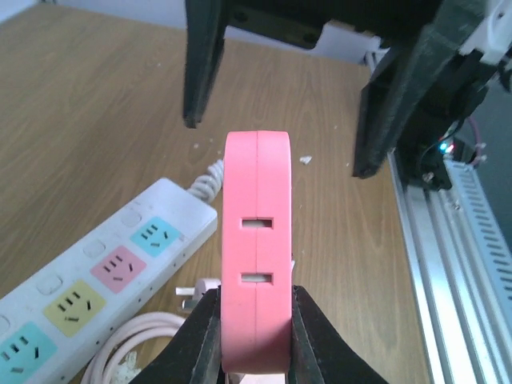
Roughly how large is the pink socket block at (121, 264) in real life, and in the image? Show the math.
Real size ≈ 3.3 cm
Endpoints: (103, 283), (132, 254)
Size in pixels = √((132 - 103)² + (283 - 254)²) = 41 px
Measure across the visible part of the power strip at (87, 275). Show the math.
Real size ≈ 8.0 cm
Endpoints: (64, 253), (130, 317)
Size in pixels = √((130 - 64)² + (317 - 253)²) = 92 px
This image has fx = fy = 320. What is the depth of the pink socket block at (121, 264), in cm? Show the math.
Distance = focal length × real size / size in pixels = 320 × 3.3 / 41 = 25.8 cm
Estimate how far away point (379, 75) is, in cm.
16.1
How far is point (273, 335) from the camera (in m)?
0.072
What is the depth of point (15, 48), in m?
0.521
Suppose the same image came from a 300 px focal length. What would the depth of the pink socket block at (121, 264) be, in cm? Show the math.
Distance = focal length × real size / size in pixels = 300 × 3.3 / 41 = 24.1 cm
